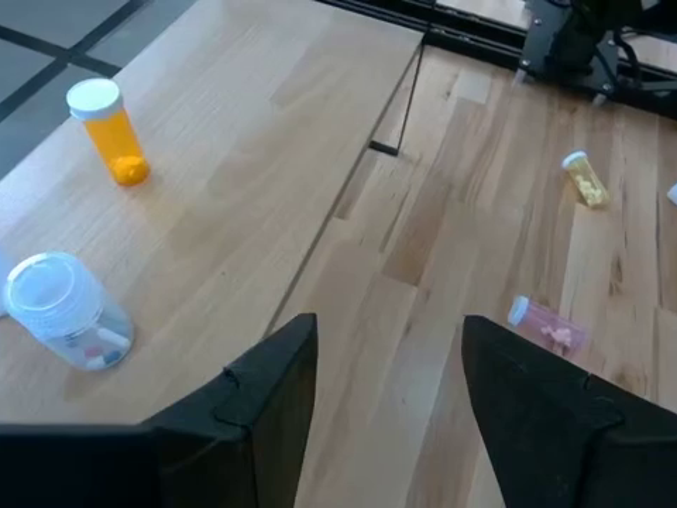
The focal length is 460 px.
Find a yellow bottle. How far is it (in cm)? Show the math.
Location: (95, 96)
Edges: (87, 79), (126, 185)
Apparent size = √((126 - 87)² + (185 - 79)²) = 113 px
Physical size ≈ 6.4 cm
Depth = focal length · physical size / apparent size = 460 · 6.4 / 113 = 26.1 cm
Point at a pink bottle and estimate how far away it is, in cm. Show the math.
Location: (538, 323)
Edges: (511, 309), (580, 347)
Apparent size = √((580 - 511)² + (347 - 309)²) = 79 px
Physical size ≈ 7.4 cm
Depth = focal length · physical size / apparent size = 460 · 7.4 / 79 = 43.1 cm
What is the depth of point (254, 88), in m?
0.345
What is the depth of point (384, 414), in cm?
37.2
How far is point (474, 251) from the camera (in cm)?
46.1
